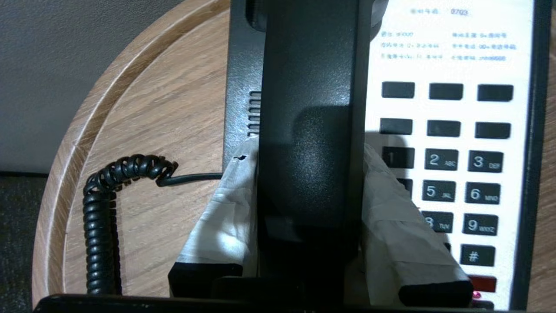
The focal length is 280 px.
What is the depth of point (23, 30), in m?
0.268
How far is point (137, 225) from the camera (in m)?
0.197
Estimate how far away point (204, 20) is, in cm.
19.6
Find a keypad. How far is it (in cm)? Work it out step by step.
Pixel: (441, 158)
Edge pixels: (425, 159), (457, 160)
Size in the image = √((457 - 425)² + (160 - 159)²) = 32 px
True size ≈ 1.5 cm
Depth = focal length · true size / size in the image = 280 · 1.5 / 32 = 13.1 cm
